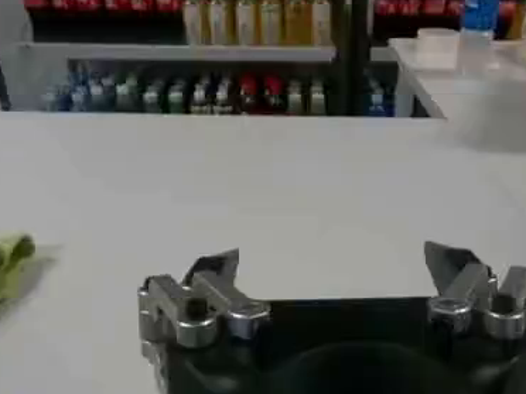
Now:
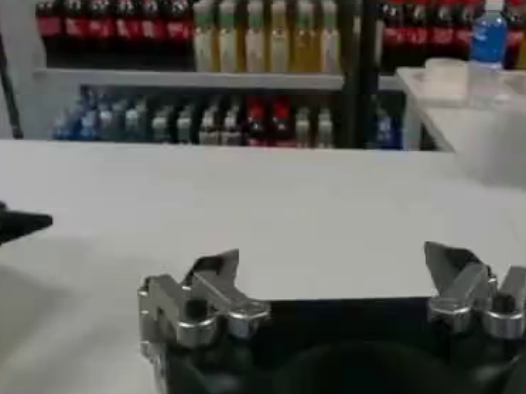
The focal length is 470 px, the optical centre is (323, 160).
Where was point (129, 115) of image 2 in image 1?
[119, 89]
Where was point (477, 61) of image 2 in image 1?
[468, 29]
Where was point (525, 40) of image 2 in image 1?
[517, 9]
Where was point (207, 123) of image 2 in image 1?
[198, 97]
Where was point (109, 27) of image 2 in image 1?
[96, 0]
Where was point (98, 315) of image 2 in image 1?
[98, 277]
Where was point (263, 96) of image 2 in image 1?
[255, 69]
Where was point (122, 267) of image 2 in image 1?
[120, 232]
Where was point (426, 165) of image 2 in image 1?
[417, 134]
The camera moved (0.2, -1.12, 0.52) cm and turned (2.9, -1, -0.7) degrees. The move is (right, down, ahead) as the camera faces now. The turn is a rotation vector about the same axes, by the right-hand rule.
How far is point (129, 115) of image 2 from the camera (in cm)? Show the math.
In image 1: (119, 89)
Lens distortion: small
Corrected for the turn = (119, 89) rotated by (-2.9, 1, 0.7) degrees = (131, 111)
Disparity in y = 111 - 115 = -4 px, too small to triangulate
Depth by eye ≈ 140.2 cm
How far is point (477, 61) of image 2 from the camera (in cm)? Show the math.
In image 1: (468, 29)
Lens distortion: small
Corrected for the turn = (468, 29) rotated by (-2.9, 1, 0.7) degrees = (477, 55)
Disparity in y = 55 - 61 = -6 px, too small to triangulate
Depth by eye ≈ 87.8 cm
